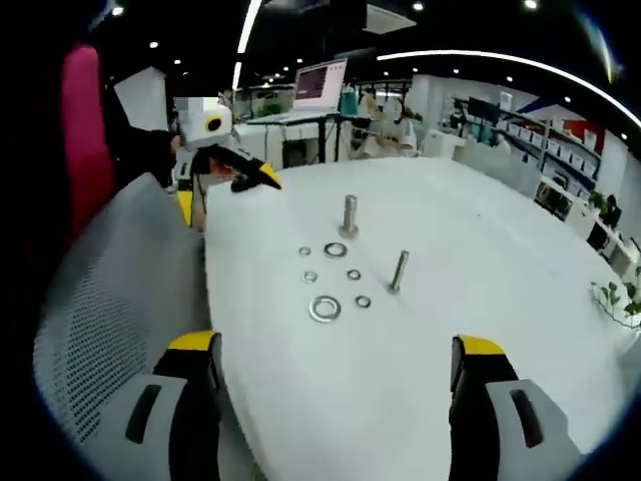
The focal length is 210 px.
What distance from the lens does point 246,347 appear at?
6.86 inches

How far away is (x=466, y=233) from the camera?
1.007 feet

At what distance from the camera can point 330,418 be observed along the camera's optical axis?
0.416ft

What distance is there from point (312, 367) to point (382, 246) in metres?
0.182

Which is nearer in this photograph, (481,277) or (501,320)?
(501,320)

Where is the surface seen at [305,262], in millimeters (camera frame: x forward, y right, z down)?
(263, -27, 21)

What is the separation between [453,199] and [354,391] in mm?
420

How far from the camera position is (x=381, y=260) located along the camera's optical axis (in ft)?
0.867

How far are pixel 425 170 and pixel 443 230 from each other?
0.974ft

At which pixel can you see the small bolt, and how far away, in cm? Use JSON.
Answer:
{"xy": [400, 272], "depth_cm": 22.2}

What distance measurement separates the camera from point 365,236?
300 millimetres

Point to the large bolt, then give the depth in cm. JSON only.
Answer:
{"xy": [350, 214], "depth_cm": 30.0}

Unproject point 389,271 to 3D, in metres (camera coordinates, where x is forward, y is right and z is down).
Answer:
(0.249, 0.075, 0.032)

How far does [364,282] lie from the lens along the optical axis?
0.237m

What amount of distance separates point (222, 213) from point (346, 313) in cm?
28.8

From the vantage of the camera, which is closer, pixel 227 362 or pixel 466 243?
pixel 227 362

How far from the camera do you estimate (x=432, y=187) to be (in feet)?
1.442

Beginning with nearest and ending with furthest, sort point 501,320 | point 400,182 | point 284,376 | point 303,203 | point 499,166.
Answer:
point 284,376, point 501,320, point 303,203, point 400,182, point 499,166

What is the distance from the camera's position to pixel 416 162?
1.911 feet
